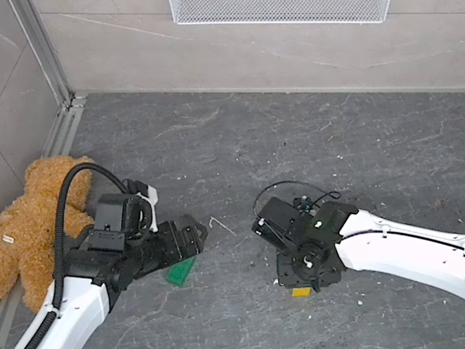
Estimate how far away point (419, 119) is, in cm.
118.8
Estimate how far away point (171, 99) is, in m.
1.231
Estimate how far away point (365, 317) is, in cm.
87.4
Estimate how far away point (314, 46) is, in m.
1.165
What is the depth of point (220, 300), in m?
0.892
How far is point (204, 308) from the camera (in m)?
0.883
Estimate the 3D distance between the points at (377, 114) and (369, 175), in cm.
19.2
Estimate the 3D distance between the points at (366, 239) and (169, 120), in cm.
72.7
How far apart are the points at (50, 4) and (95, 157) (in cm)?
35.7
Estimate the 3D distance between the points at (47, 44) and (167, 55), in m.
0.278
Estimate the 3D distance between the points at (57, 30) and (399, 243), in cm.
94.4
